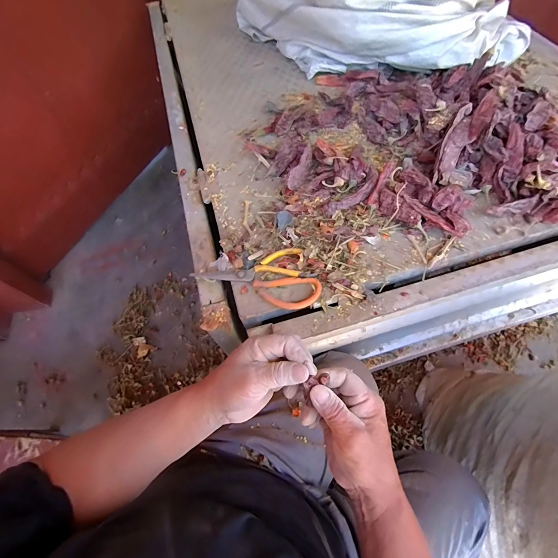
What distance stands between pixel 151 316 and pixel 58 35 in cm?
104.1

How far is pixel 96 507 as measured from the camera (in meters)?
0.292

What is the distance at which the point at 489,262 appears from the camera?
47.7cm

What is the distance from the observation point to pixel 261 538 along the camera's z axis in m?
0.305

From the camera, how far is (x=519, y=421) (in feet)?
1.767

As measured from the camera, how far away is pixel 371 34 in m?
0.598

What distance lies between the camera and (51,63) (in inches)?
41.41

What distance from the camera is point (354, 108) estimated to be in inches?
23.66

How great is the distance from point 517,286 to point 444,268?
15.6 cm

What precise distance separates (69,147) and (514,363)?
1.988m

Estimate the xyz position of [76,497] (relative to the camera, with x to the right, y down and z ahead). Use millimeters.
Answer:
(-196, 211, 284)

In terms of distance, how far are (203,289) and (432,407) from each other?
75.8 centimetres

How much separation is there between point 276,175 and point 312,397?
40.4 cm

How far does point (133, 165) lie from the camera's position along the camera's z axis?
141.8 cm

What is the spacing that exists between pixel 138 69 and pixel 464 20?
1252mm

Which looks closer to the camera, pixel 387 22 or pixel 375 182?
pixel 375 182

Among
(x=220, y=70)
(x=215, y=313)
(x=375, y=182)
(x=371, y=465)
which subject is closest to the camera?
(x=371, y=465)

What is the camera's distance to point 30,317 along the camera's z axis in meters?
1.071

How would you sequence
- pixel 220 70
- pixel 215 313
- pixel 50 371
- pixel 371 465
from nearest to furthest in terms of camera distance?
1. pixel 371 465
2. pixel 215 313
3. pixel 220 70
4. pixel 50 371

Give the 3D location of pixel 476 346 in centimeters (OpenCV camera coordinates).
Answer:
(63.9, 21.9, 95.1)

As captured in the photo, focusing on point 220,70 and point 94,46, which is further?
point 94,46

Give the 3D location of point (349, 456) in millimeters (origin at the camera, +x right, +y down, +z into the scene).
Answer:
(65, 166, 274)
